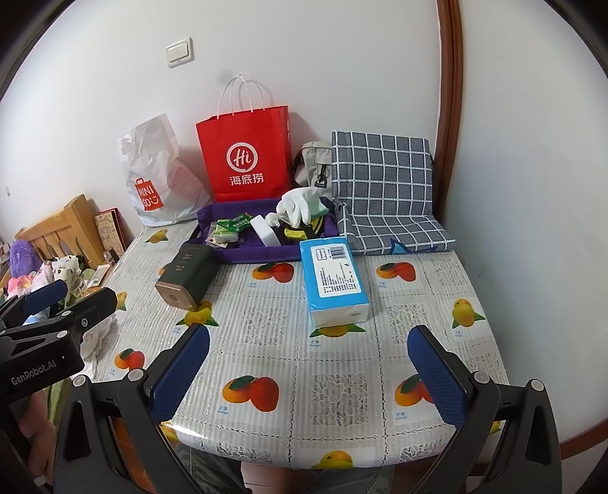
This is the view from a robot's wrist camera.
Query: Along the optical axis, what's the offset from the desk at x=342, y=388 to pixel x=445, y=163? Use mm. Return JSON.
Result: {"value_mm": 337}
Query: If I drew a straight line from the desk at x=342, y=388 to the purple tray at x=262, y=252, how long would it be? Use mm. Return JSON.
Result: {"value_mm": 295}
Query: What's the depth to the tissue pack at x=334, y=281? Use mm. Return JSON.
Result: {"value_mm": 363}
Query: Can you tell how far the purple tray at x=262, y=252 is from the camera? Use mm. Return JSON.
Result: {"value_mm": 464}
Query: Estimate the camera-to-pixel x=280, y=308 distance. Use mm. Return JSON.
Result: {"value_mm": 400}
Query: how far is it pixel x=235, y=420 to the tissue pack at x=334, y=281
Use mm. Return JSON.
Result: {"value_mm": 259}
